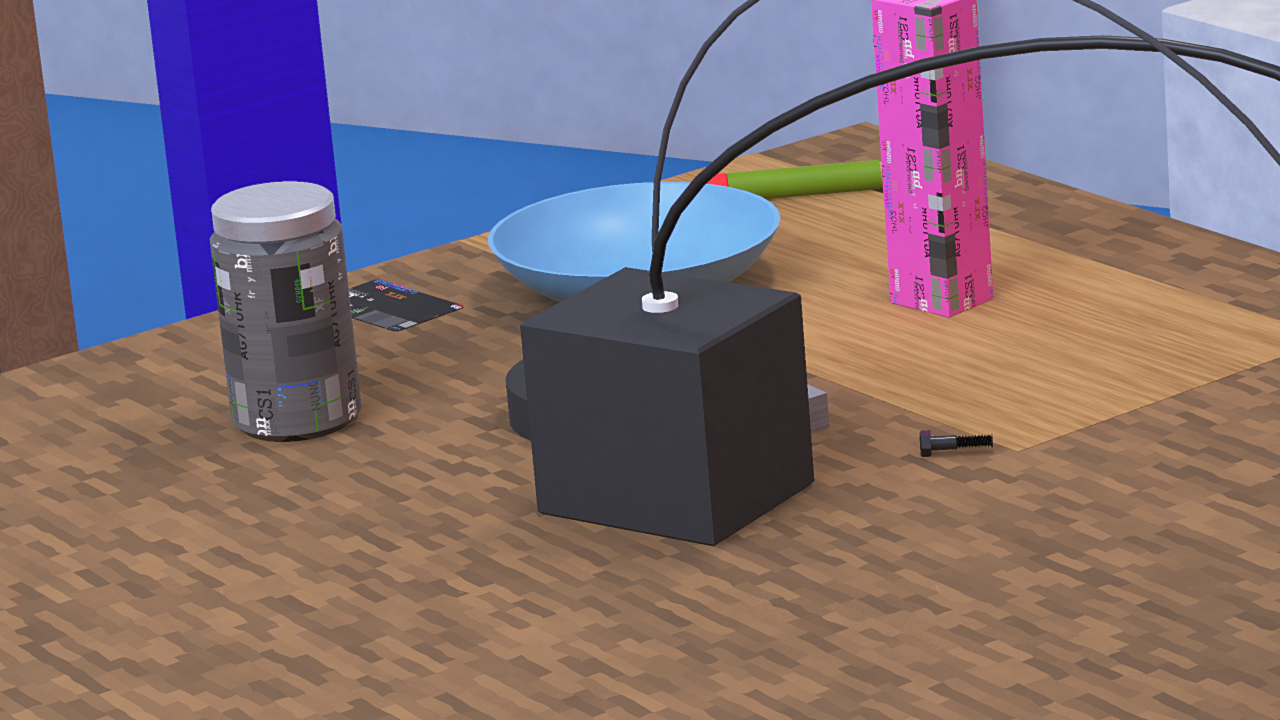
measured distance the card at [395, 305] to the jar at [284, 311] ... 0.24 meters
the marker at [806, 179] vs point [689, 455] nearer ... point [689, 455]
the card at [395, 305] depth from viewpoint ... 2.69 meters
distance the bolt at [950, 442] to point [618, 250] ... 0.41 meters
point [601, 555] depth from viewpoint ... 2.29 meters
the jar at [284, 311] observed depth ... 2.45 meters
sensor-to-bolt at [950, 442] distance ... 2.38 meters
